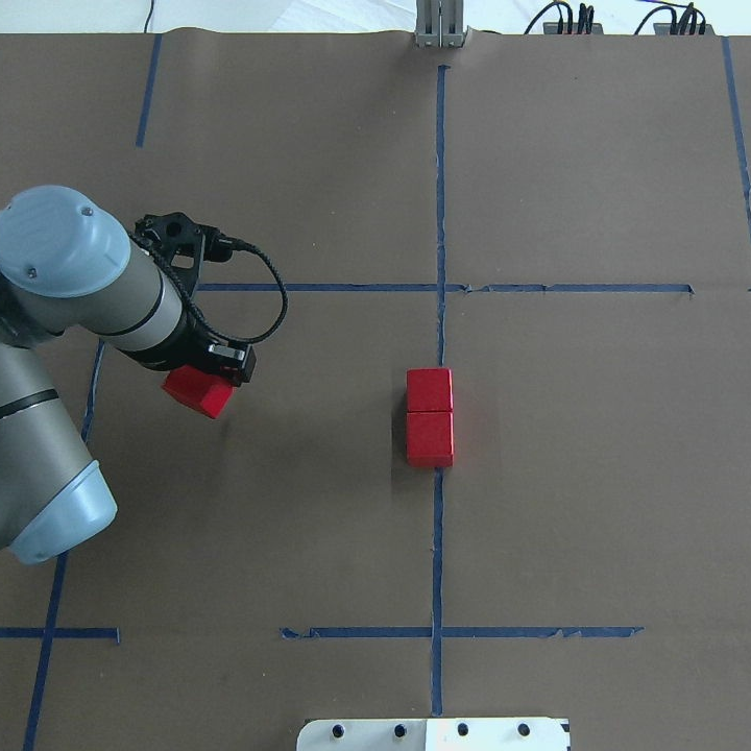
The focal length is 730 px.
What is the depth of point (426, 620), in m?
0.759
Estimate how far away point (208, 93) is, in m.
0.997
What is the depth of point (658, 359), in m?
0.865
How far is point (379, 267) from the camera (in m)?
0.906
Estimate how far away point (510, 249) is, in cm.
92.2
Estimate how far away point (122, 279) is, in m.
0.527
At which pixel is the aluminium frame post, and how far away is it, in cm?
(437, 23), 99.2 cm
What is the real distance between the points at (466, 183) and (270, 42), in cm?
36.4
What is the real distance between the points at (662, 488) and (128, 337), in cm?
56.6
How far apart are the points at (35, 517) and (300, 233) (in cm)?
51.2
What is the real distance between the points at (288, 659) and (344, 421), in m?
0.258
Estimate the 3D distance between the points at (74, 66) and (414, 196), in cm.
52.5
